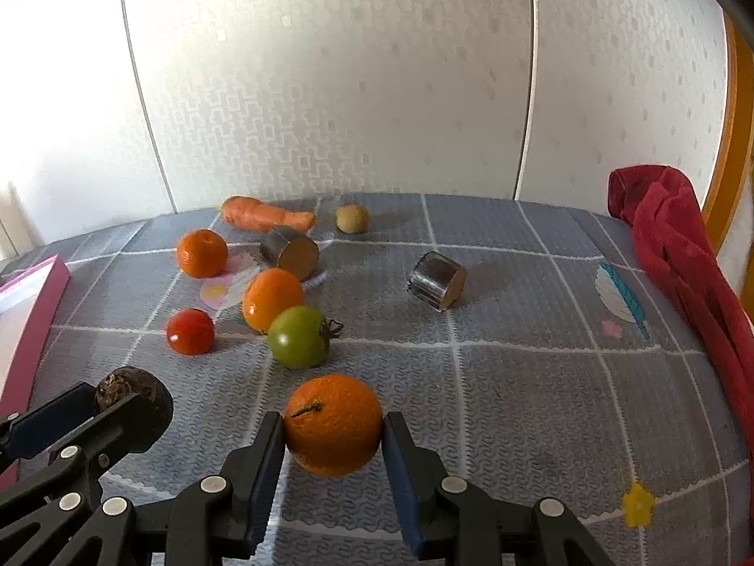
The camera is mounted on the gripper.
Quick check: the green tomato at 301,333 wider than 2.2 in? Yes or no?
no

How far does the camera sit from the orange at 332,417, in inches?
about 4 in

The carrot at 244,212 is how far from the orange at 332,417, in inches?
about 9 in

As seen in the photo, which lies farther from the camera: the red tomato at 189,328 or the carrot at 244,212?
the carrot

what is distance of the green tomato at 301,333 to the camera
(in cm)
about 17 cm

